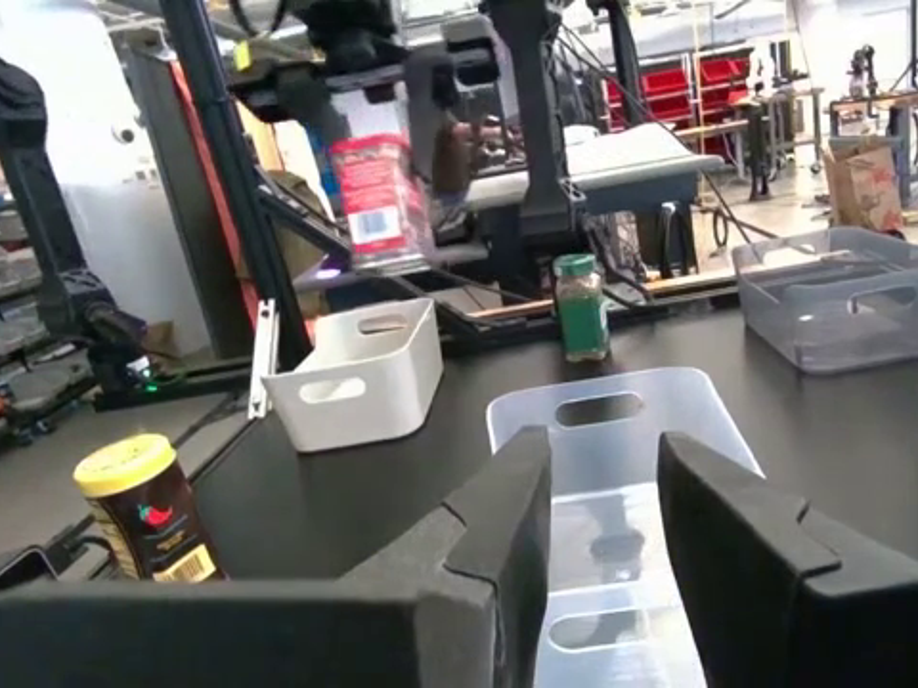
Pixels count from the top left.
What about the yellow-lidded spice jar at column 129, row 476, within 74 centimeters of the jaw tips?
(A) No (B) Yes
B
